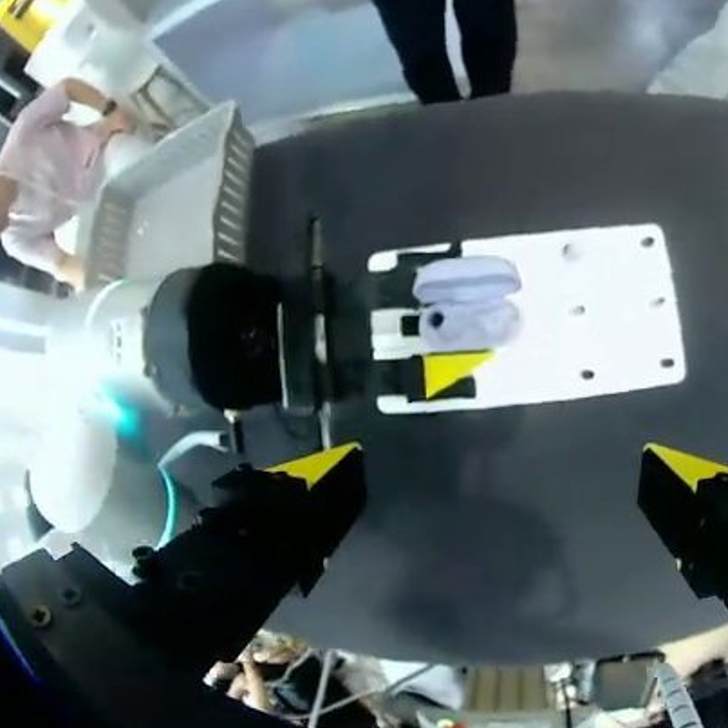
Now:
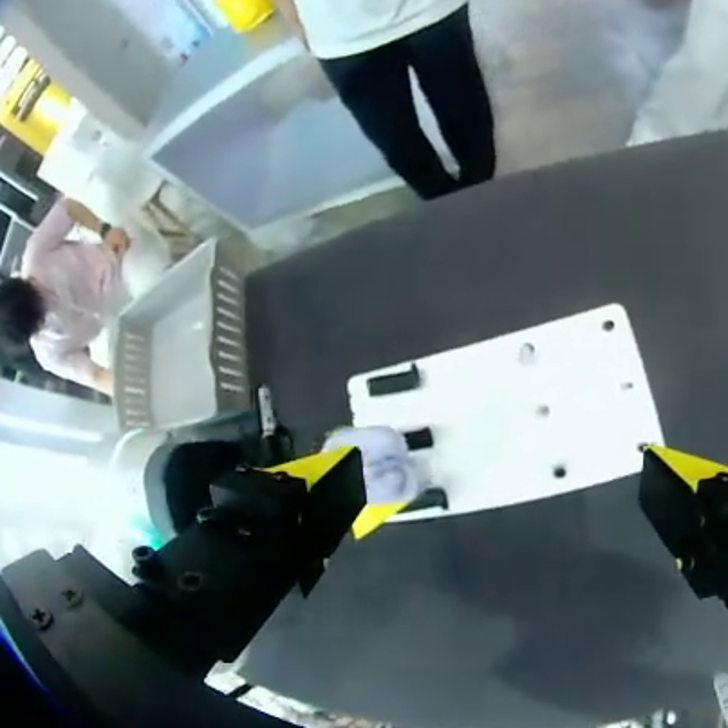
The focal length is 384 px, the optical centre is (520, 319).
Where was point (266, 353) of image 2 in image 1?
[272, 225]
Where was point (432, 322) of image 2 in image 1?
[471, 210]
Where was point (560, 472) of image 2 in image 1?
[588, 374]
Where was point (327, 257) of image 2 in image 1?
[358, 135]
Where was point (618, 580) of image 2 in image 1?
[627, 497]
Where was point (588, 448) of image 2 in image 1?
[616, 356]
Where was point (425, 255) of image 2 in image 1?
[469, 146]
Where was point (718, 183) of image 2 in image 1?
out of view
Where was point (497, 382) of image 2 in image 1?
[535, 276]
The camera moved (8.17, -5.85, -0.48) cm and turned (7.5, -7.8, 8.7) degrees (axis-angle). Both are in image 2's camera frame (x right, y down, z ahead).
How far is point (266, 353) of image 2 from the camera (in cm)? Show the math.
Same point in image 1: (272, 225)
Lens distortion: too large to triangulate
Estimated depth ≈ 41.7 cm
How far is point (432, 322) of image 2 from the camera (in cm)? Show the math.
Same point in image 1: (471, 210)
Lens distortion: small
Without the rotation = (471, 210) rotated by (-7.5, 7.8, -8.7) degrees = (512, 268)
Shift in x = 512 − 432 = 80 px
Pixels from centre = 512 − 520 = -8 px
Depth = (focal length × move right − pixels from centre × move ahead) ÷ shift = (384 × 8.17 − (-8) × (-0.48)) ÷ 80 = (3137.28 − 3.84) ÷ 80 = 3133.44 ÷ 80 = 39.2 cm
